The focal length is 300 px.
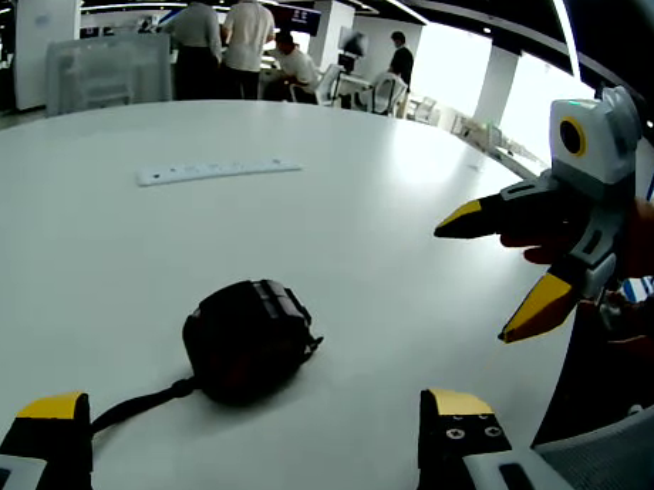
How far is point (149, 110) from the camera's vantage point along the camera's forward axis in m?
0.677

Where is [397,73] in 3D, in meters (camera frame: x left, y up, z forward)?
(-0.943, 2.045, 3.184)

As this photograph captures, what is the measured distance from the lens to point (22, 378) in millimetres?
126

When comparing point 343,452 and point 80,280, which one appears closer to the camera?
point 343,452

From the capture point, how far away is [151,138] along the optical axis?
0.514 meters

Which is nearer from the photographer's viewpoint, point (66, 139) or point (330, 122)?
point (66, 139)

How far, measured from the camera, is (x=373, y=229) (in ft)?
1.437

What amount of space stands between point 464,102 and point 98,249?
5.332 meters

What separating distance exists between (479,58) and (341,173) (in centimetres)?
508.0

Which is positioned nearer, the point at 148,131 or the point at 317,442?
the point at 317,442

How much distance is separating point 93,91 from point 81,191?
0.682 metres

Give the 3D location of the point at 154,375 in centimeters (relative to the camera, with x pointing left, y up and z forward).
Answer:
(12.5, -10.0, 18.4)

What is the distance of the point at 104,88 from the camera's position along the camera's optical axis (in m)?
0.696

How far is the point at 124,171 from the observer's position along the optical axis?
0.395 meters

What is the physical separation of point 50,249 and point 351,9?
6572 mm

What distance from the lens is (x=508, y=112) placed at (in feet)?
12.205

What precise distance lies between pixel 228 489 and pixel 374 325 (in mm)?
200

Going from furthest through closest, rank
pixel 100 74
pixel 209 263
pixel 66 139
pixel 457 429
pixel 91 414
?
pixel 100 74 > pixel 66 139 > pixel 209 263 > pixel 91 414 > pixel 457 429

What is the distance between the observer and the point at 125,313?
21.6cm

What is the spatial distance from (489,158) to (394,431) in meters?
1.544

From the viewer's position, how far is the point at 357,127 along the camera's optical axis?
3.138 ft

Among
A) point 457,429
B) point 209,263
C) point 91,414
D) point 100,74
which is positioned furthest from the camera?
point 100,74

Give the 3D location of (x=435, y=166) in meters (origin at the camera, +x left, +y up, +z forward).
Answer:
(-0.331, 0.228, 0.842)
